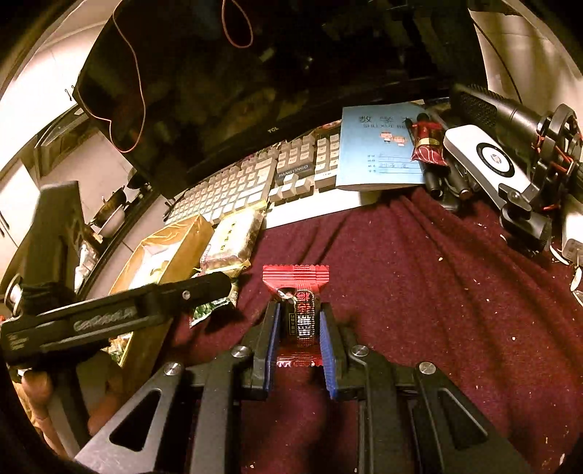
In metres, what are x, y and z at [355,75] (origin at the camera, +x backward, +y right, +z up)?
(-0.231, 0.080, 0.240)

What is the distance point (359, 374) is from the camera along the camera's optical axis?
7.0 centimetres

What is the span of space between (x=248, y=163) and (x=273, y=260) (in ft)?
0.709

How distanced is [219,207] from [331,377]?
1.027 ft

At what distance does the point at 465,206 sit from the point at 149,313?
0.740 feet

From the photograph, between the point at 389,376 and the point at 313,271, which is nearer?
the point at 389,376

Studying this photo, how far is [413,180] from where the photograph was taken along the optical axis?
0.176 metres

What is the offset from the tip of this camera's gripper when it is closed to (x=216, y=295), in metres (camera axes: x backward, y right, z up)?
(-0.010, -0.054, 0.007)

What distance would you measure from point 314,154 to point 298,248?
0.505 ft

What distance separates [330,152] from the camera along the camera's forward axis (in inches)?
10.33

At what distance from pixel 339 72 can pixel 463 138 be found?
0.636 ft

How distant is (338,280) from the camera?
0.556 ft

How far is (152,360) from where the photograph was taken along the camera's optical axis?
0.189m

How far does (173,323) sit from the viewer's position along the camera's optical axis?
0.228 meters

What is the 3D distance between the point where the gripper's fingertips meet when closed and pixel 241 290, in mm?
101

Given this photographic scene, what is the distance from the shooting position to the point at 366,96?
0.255m

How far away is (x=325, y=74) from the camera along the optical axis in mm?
239

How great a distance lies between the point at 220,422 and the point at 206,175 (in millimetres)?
465

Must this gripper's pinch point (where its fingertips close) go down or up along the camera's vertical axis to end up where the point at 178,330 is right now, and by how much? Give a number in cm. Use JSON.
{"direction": "down", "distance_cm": 5.4}

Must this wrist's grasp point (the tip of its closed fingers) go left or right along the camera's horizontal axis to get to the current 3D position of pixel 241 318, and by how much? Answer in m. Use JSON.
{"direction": "left", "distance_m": 0.050}

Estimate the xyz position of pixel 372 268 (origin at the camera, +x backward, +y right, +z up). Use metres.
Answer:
(-0.161, 0.057, -0.014)

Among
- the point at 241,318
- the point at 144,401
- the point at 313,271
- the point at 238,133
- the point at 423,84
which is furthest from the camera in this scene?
the point at 238,133

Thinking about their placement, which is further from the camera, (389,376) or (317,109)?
(317,109)

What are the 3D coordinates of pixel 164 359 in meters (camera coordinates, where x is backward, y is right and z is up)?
(-0.194, -0.145, -0.120)

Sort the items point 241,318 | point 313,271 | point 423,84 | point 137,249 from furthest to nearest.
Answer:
point 137,249, point 423,84, point 241,318, point 313,271

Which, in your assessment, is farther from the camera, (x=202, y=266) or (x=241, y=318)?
(x=202, y=266)

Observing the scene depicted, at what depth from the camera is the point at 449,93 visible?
15.6cm
